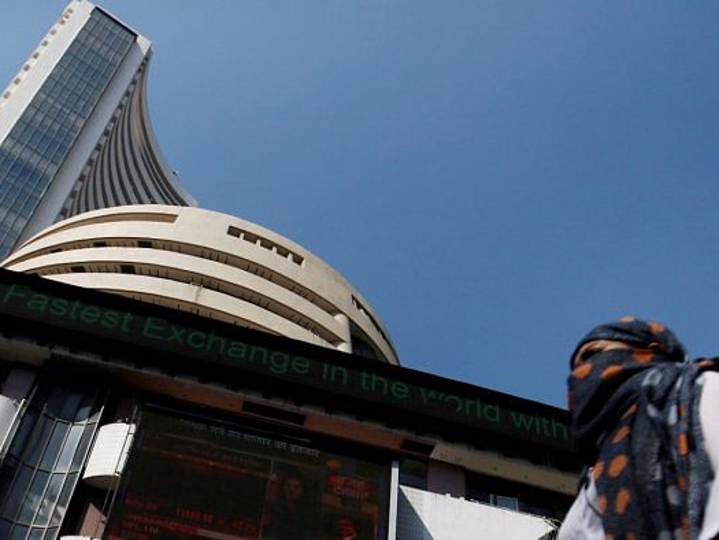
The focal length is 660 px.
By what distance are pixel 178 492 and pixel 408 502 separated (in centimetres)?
670

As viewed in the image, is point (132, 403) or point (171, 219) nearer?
point (132, 403)

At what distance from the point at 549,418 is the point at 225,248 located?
15.3 m

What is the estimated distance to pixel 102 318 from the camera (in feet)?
64.8

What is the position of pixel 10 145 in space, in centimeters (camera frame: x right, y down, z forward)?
(-4116, -1461, 7919)

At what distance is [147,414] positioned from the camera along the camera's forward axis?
53.4ft

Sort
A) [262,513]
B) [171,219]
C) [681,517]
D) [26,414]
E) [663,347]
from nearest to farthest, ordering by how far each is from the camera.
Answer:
[681,517]
[663,347]
[262,513]
[26,414]
[171,219]

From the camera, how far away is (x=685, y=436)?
6.53 ft

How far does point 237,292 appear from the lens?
27816 millimetres

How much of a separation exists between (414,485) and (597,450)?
19260mm

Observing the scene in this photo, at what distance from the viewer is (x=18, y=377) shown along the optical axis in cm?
1943

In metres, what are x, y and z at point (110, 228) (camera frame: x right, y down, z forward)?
(-11.25, -1.88, 30.21)

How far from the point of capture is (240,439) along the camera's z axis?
16591 millimetres

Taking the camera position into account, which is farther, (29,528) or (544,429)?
(544,429)

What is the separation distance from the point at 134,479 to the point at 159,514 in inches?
39.4

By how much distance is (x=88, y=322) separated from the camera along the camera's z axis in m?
19.5

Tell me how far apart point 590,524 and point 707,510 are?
2.07 feet

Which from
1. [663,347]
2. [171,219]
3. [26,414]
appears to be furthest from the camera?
[171,219]

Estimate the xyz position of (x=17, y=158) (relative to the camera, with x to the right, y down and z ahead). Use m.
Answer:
(-40.35, -13.15, 79.17)

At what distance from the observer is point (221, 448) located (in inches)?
634

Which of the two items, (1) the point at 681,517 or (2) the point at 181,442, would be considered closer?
(1) the point at 681,517

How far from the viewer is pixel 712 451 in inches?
73.8

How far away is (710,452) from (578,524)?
716mm
